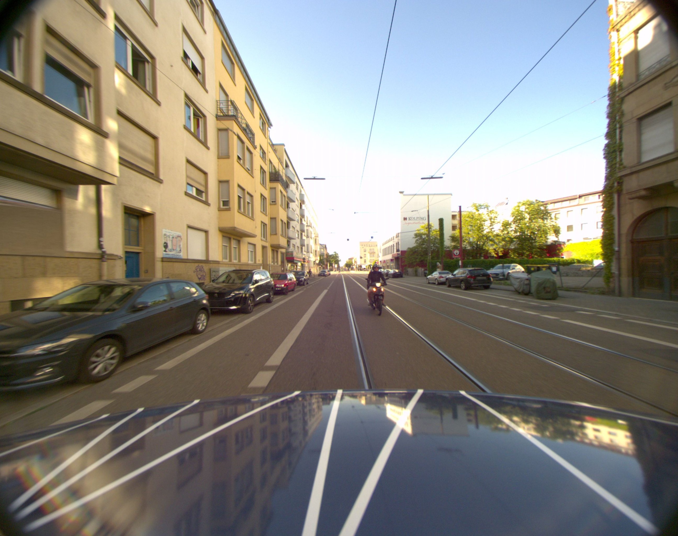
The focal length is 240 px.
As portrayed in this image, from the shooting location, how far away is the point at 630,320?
285 inches

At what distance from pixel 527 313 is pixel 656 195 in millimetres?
7297

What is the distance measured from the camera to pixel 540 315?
8185 mm

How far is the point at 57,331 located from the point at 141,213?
23.5 ft

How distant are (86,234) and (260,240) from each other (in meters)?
15.0

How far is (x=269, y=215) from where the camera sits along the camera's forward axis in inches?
961

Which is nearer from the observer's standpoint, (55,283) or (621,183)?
(55,283)

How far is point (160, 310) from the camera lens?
16.1 ft

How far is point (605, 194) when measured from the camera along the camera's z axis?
11.1 m

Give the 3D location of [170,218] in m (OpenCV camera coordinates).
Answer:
(-7.43, -2.26, 10.39)

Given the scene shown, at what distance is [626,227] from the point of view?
10503 millimetres

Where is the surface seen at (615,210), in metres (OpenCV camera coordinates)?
(12.53, -2.74, 10.85)

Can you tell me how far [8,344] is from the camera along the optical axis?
3.00m

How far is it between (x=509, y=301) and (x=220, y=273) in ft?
49.6

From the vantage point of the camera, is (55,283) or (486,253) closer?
(55,283)

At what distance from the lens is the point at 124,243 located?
8.75 meters

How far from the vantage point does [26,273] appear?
5.58 metres

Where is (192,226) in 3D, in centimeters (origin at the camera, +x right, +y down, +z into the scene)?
(-740, -218, 1187)

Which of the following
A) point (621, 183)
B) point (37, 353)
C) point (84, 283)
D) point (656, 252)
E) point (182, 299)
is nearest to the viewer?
point (37, 353)

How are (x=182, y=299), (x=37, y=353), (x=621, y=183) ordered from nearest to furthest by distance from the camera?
(x=37, y=353) < (x=182, y=299) < (x=621, y=183)

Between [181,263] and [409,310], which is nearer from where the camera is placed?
[409,310]

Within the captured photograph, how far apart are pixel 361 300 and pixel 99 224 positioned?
10.3 m

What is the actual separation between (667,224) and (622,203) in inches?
68.5
